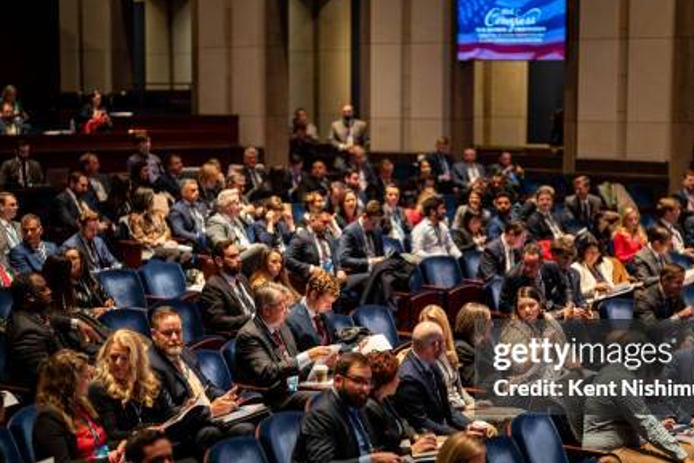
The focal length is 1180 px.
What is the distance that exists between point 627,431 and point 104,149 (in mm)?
10507

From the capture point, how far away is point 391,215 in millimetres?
12178

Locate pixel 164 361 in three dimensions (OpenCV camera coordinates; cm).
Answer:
(-91, 65, 592)

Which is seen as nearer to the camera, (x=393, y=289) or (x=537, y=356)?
(x=537, y=356)

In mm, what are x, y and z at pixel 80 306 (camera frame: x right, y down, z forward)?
(-1795, 509, 8035)

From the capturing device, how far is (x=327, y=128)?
2240 cm

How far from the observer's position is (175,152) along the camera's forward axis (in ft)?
54.1

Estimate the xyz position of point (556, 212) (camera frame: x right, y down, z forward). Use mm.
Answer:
(2354, -216, 13195)

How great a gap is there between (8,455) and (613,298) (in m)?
5.77

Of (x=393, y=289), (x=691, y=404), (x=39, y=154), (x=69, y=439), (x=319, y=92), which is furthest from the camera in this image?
(x=319, y=92)

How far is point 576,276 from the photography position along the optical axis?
30.8 ft

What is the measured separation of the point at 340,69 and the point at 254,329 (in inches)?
622

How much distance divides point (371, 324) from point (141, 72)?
17.3 metres

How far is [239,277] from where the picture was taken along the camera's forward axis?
8.43m

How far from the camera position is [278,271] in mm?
8329

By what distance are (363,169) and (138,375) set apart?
9.50 m

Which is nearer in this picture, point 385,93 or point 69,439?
point 69,439

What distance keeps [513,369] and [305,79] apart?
15.1m

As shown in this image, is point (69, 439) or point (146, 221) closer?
point (69, 439)

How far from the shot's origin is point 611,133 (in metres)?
14.9

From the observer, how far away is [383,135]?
1675 cm

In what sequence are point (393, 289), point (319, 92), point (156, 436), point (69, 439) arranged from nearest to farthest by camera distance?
point (156, 436) → point (69, 439) → point (393, 289) → point (319, 92)

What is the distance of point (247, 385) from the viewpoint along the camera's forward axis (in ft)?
21.7
